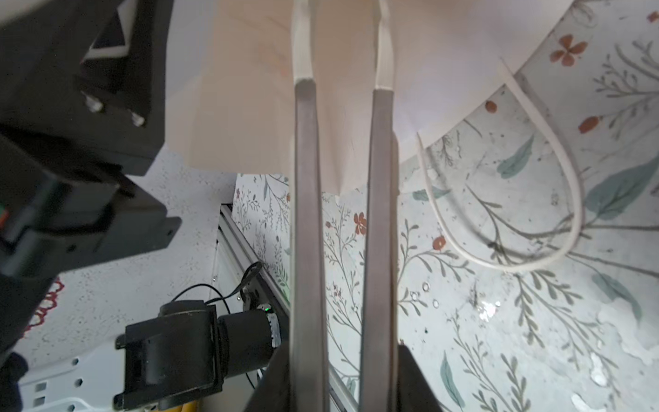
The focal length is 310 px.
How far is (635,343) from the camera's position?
123 millimetres

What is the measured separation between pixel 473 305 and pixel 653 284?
8.1 centimetres

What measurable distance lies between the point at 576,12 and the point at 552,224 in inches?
3.76

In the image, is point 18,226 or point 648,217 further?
point 648,217

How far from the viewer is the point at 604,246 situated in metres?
0.131

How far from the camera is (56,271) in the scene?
0.096 meters

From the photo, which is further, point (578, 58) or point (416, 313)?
point (416, 313)

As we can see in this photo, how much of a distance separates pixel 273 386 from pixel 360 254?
0.198 metres

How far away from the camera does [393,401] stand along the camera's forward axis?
74 millimetres

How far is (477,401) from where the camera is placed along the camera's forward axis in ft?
0.594

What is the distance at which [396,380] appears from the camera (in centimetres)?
7.8

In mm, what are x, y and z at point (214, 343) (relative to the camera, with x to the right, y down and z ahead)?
(-119, 133, 343)

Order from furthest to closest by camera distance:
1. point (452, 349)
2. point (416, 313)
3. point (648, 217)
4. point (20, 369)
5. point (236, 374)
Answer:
point (236, 374) > point (416, 313) > point (452, 349) > point (20, 369) > point (648, 217)

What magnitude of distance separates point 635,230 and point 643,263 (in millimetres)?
12

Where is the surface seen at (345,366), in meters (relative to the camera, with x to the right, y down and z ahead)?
(0.015, 0.132, 0.286)

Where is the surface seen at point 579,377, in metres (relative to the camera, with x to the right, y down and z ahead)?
(0.113, 0.072, 0.139)

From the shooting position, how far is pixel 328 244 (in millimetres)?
314

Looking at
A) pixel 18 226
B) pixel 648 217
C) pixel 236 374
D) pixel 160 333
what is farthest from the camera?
pixel 236 374

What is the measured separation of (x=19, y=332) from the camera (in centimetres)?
12.7

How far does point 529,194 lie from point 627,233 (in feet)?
0.135

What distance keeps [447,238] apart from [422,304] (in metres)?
0.048

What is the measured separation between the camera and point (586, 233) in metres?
0.136

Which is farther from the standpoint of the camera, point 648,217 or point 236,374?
point 236,374
